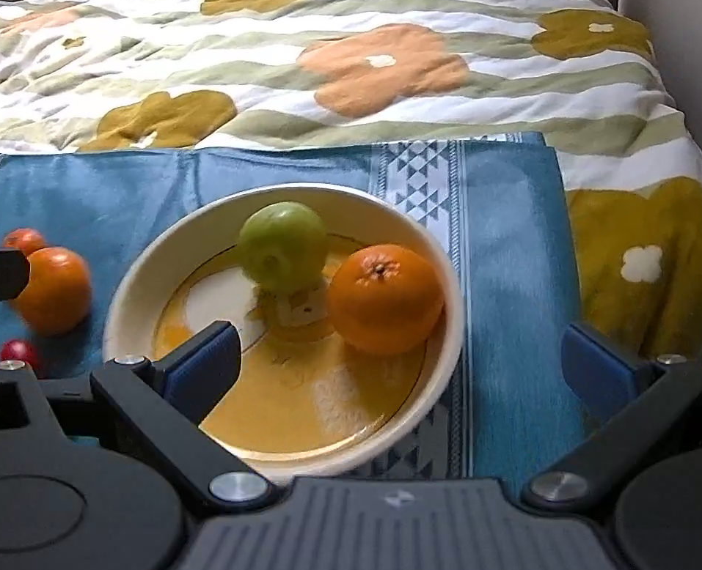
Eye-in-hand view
In camera coordinates, the spot at pixel (119, 31) has a depth of 1.043 m.
The spot at pixel (293, 346) has a depth from the camera of 0.314 m.
Of the spot at pixel (175, 209) and the spot at pixel (238, 132), the camera is closer to the spot at pixel (175, 209).
Relative to the camera, the spot at pixel (7, 374) sits at a depth of 0.083 m.
Going straight from the spot at pixel (504, 460) to the spot at pixel (202, 87) covers 0.787 m.
